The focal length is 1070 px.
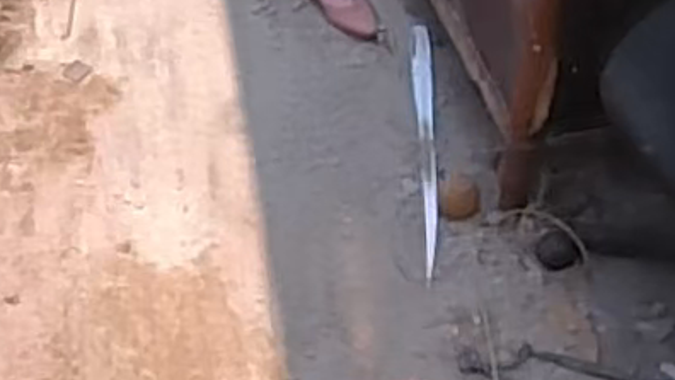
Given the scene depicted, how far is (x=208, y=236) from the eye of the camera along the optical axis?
5.754 feet

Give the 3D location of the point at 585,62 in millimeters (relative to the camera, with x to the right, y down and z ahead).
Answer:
(331, -172, 1464)

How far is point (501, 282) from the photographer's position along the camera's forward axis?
1673mm

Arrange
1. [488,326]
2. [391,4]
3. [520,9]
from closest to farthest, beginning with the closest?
[520,9] → [488,326] → [391,4]

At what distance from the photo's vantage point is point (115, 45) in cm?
202.7

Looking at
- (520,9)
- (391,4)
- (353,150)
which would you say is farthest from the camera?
(391,4)

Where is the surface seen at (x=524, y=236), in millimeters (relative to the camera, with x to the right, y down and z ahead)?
(293, 72, 1718)

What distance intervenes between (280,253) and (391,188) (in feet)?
0.730

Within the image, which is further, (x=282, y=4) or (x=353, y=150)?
(x=282, y=4)

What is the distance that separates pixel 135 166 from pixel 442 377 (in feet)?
2.109

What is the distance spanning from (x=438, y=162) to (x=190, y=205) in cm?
42.3

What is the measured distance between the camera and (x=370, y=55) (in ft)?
6.502

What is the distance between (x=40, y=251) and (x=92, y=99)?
338 millimetres

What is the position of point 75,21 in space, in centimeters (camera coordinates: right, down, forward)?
(-51.3, -33.2, 206.2)

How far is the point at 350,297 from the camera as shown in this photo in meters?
1.663

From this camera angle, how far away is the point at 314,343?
64.02 inches

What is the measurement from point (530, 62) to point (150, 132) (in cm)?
72.7

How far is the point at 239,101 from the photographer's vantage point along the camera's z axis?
193.3cm

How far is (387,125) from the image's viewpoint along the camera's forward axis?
6.171ft

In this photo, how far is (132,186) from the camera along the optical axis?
1812 mm

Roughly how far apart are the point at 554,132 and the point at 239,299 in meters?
0.545

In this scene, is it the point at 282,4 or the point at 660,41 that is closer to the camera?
the point at 660,41

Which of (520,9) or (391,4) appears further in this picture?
(391,4)
